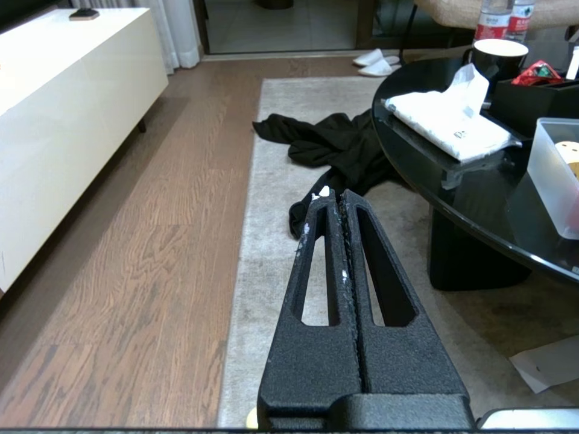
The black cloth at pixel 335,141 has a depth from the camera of 140.6 centimeters.
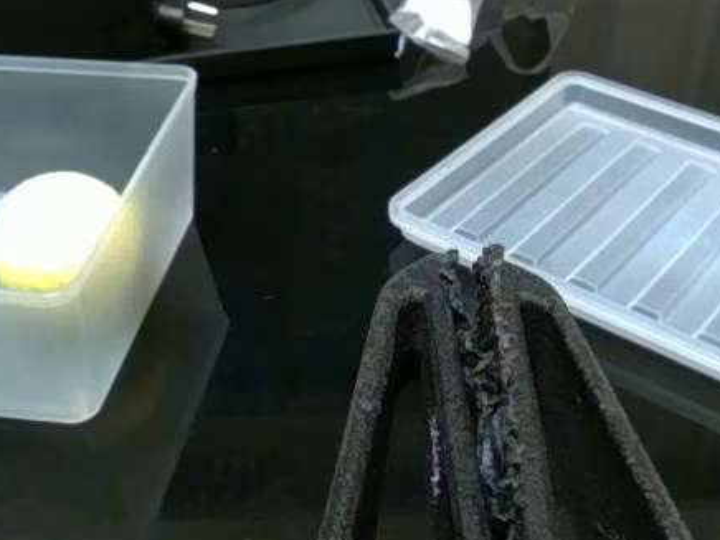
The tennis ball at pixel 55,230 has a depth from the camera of 44.3 centimeters.
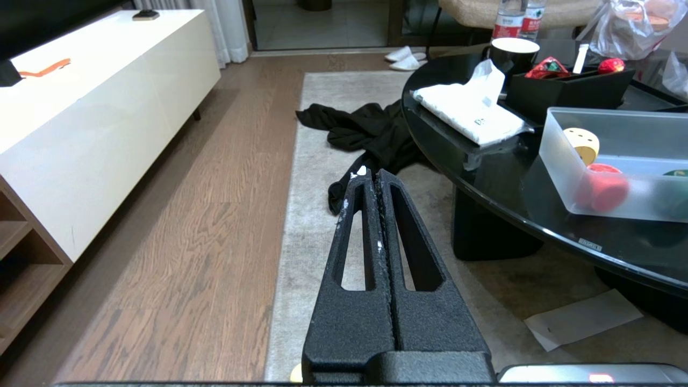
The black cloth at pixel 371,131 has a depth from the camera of 139.8 centimeters.
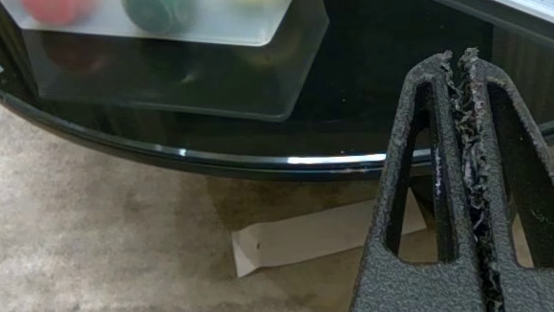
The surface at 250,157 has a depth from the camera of 45.0 centimeters.
